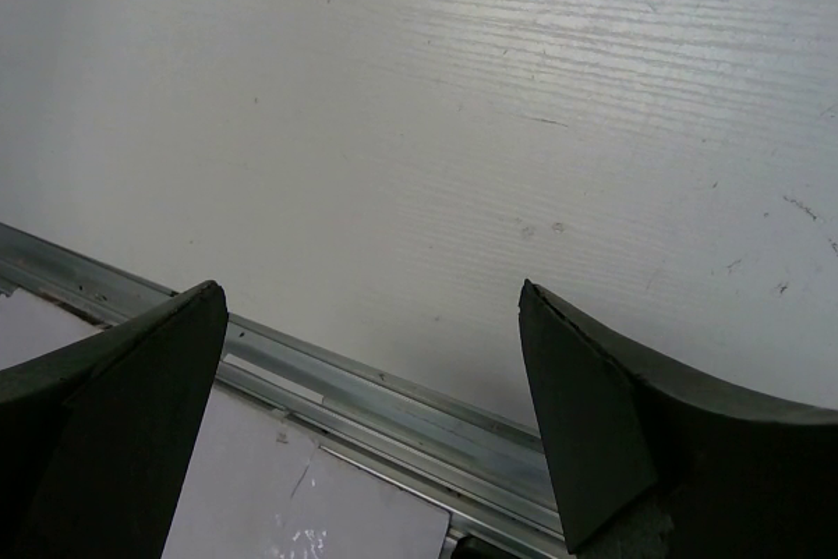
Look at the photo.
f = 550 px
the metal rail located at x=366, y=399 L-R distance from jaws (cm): 1 left
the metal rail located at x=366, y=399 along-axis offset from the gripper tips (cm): 5
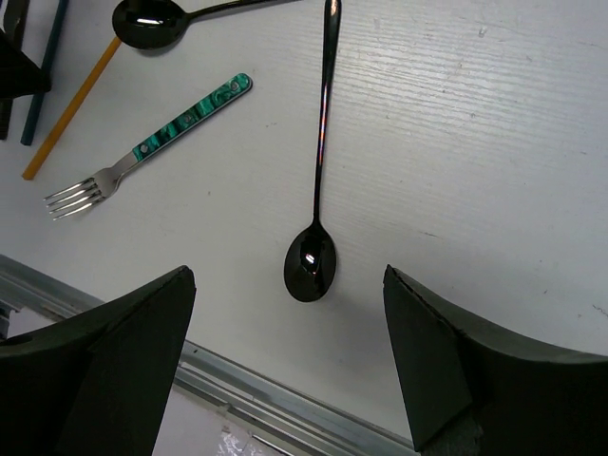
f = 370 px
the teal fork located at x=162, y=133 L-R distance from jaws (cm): 11 left
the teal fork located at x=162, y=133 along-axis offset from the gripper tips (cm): 16
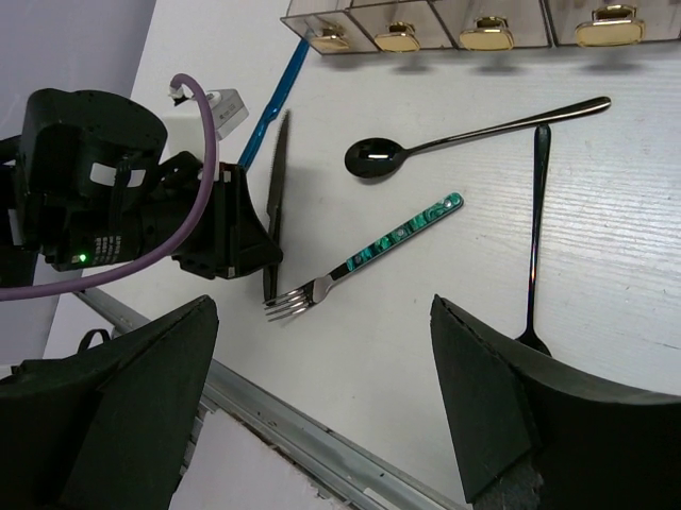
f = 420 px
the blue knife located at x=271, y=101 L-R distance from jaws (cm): 8 left
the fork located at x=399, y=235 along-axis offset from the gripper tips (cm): 16
